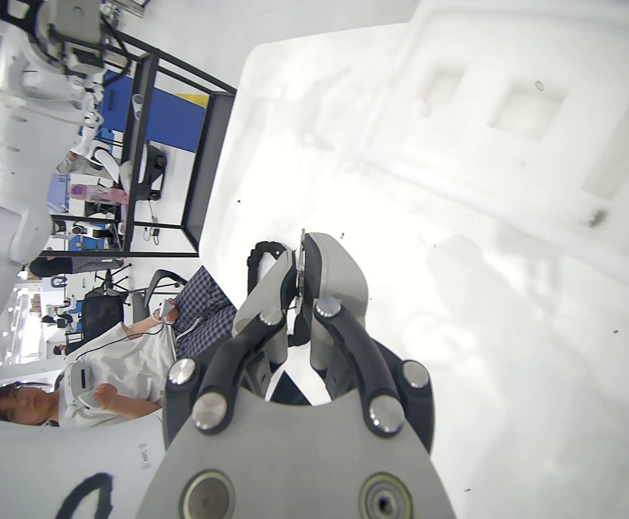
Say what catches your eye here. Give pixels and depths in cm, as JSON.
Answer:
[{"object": "key", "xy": [299, 275], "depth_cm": 11.7}]

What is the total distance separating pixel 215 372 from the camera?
6.8 cm

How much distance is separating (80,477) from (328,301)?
1.434 ft

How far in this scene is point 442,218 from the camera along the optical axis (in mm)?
273

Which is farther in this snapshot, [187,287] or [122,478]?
[187,287]

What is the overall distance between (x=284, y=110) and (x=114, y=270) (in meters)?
4.776

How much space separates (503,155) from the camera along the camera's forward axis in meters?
0.206

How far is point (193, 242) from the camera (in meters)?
1.252

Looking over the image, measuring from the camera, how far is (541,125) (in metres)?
0.186

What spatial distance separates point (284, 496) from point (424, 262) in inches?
11.40

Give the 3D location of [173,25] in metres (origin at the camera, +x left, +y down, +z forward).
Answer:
(1.865, -3.286, 3.138)

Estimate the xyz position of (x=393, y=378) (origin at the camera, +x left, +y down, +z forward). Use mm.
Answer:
(-29, 40, 73)

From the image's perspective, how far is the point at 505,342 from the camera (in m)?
0.226

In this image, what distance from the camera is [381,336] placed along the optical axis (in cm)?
32.4

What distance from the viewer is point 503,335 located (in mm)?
228

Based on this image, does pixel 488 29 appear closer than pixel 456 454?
Yes

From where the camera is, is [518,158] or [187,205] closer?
[518,158]

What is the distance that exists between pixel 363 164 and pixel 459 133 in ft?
0.450
